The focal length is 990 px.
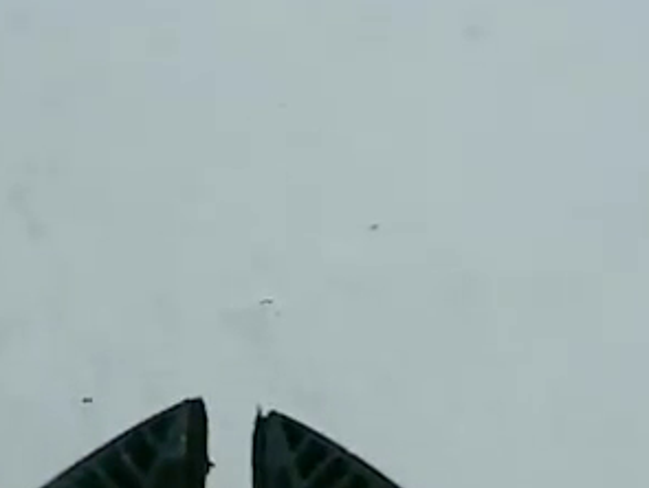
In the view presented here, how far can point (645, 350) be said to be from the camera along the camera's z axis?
242 mm

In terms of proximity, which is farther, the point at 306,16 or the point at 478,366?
the point at 306,16

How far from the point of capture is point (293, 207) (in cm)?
25.0

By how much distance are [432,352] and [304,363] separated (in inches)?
1.20

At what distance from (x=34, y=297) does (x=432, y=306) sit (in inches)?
3.68

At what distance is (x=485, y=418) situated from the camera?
0.223 meters

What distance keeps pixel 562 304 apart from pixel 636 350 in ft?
0.067

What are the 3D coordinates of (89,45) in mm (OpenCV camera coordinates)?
(-65, -54, 273)

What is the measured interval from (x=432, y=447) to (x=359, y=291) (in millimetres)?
43

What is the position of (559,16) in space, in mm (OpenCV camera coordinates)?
(72, -70, 316)

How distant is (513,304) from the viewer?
0.244 metres

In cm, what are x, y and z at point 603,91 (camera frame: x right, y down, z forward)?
(8.1, -4.4, 29.7)

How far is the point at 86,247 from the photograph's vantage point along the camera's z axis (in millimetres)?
232

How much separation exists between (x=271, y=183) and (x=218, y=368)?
0.187 ft

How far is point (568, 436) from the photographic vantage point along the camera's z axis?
22.3cm

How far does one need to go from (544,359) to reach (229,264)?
7.8 centimetres

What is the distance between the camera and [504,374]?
0.231 m

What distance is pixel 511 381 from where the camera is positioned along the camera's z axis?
0.754ft

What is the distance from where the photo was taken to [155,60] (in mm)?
274

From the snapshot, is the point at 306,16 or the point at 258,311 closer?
the point at 258,311
